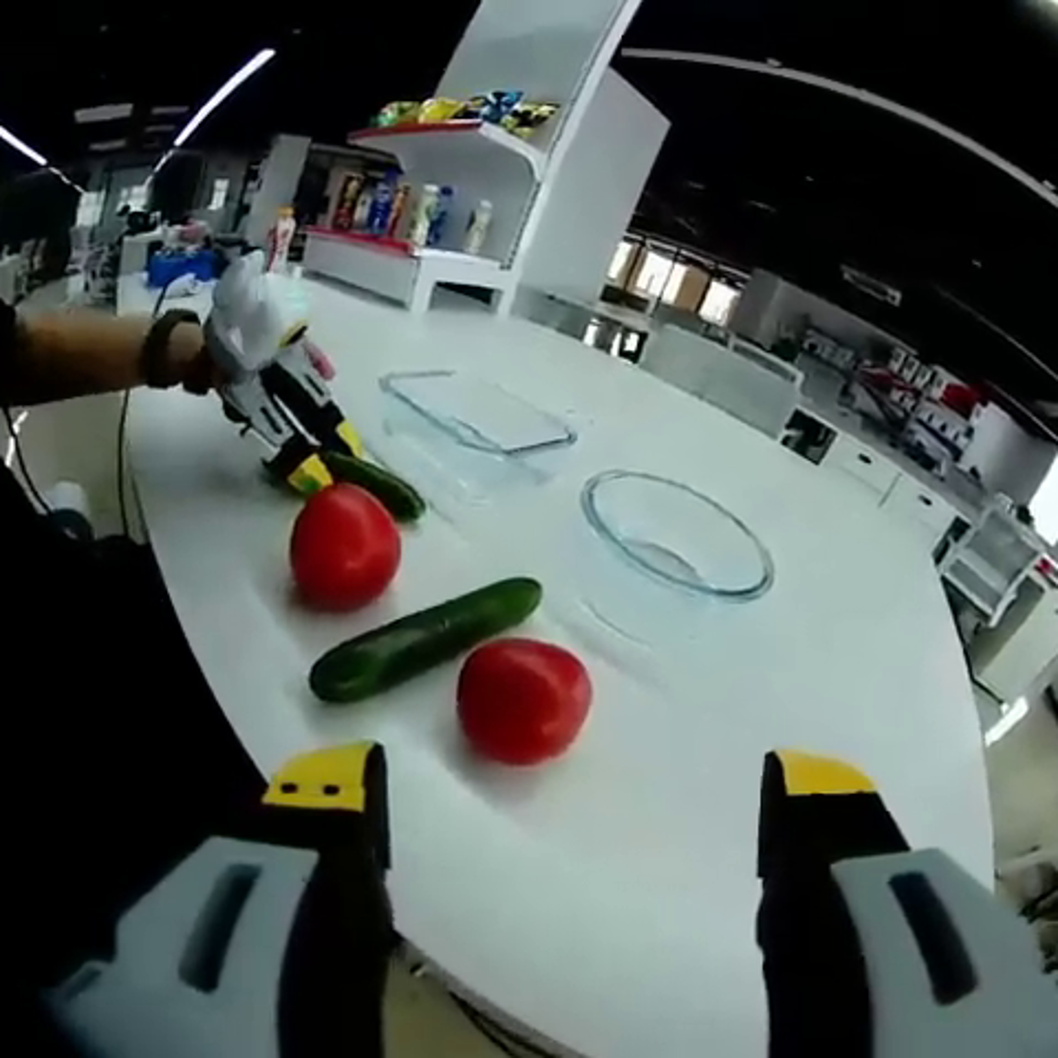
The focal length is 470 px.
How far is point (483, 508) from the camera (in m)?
0.408
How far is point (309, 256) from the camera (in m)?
1.173
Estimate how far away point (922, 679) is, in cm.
41.2
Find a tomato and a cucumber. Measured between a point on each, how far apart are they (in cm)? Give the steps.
Tomato: pixel (523, 688), depth ≈ 20.1 cm
Cucumber: pixel (371, 662), depth ≈ 20.9 cm
Gap across the image ≈ 7.9 cm
Depth gap = 20.9 - 20.1 = 0.8 cm
Total distance = √(gap across the image² + depth gap²) = √(7.9² + 0.8²) = 7.9 cm
